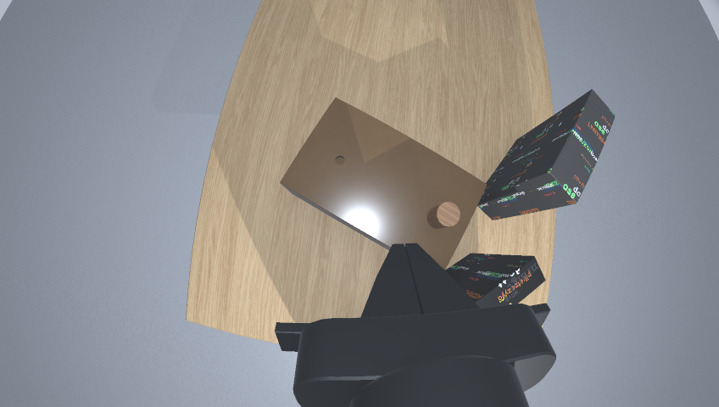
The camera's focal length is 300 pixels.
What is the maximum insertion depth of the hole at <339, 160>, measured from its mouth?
approximately 0.6 centimetres
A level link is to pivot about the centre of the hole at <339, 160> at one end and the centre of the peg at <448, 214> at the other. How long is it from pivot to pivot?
approximately 12.6 centimetres
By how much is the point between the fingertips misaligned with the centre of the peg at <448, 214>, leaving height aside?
approximately 7.3 centimetres
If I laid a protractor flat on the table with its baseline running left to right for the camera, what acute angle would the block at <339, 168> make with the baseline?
approximately 30 degrees
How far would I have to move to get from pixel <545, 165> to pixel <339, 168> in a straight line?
approximately 21.5 centimetres
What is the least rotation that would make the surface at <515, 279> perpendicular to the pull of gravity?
approximately 1 degree
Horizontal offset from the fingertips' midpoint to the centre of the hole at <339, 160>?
approximately 10.7 centimetres
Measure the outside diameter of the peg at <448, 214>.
approximately 2.5 centimetres
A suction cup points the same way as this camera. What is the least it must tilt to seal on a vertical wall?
approximately 82 degrees
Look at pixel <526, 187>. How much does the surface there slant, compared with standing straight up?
approximately 0 degrees
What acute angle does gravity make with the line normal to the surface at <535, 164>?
approximately 90 degrees
